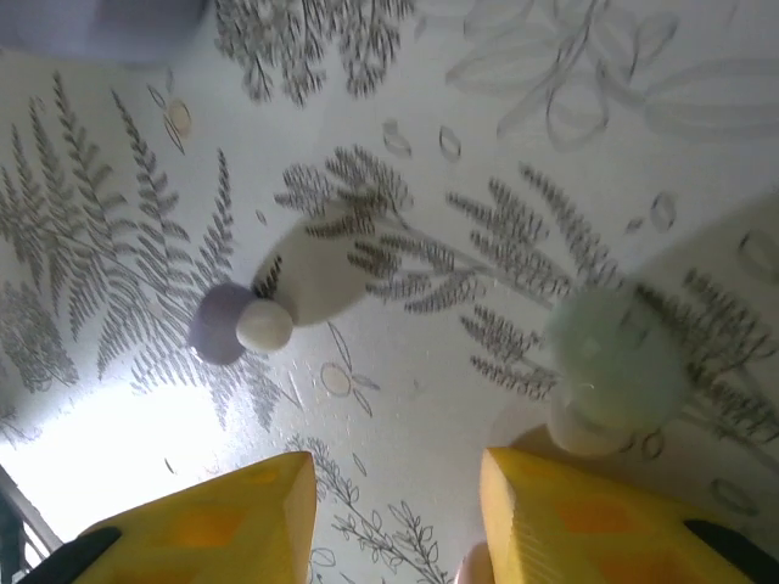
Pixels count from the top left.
range to the white glare at pixel (x=99, y=426)	18.5 cm
the white glare at pixel (x=99, y=426) lateral side	left
